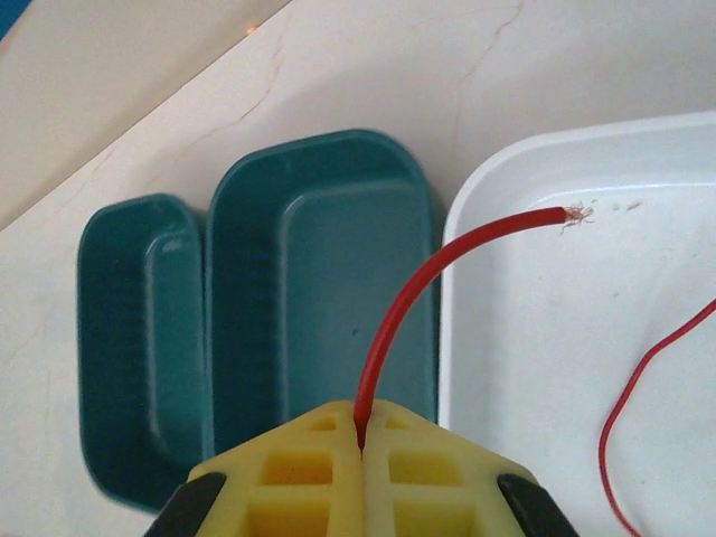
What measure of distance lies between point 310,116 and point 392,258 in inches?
5.27

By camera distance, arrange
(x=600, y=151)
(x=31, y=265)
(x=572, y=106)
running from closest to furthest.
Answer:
1. (x=600, y=151)
2. (x=572, y=106)
3. (x=31, y=265)

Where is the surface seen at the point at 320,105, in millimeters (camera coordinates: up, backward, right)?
(125, -338, -27)

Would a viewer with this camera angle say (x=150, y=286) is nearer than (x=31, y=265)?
Yes

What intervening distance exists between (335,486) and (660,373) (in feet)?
0.741

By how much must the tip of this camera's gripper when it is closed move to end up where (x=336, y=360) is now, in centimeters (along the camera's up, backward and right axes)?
(-3.4, -22.7, -1.6)

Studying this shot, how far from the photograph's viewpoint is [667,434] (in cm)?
21.9

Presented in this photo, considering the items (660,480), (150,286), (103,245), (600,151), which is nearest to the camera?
(600,151)

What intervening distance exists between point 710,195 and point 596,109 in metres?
0.072

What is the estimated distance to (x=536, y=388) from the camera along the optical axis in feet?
0.825

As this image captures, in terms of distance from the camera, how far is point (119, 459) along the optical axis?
1.280ft

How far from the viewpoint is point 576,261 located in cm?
24.2

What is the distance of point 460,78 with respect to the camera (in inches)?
11.07

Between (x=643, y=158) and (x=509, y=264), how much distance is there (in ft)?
0.285

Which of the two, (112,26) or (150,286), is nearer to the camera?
(112,26)

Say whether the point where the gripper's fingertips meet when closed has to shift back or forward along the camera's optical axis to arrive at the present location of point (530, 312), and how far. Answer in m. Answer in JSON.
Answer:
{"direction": "forward", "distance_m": 0.160}

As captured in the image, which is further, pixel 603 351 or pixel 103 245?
pixel 103 245

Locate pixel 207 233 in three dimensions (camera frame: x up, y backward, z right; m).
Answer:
(0.024, -0.302, -0.102)

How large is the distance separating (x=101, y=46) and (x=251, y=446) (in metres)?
0.417

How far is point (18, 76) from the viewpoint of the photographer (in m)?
0.375

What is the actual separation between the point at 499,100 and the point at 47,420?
2.024 ft

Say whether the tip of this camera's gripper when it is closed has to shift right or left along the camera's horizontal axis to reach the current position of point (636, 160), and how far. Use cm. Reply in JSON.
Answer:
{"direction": "right", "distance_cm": 12.9}

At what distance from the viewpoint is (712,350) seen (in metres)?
0.211

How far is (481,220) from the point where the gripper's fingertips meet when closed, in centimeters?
16.6

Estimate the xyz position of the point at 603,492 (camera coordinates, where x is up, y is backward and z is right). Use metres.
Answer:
(-0.120, -0.233, 0.133)

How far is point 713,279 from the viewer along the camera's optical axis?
0.691 feet

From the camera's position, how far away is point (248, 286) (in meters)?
0.325
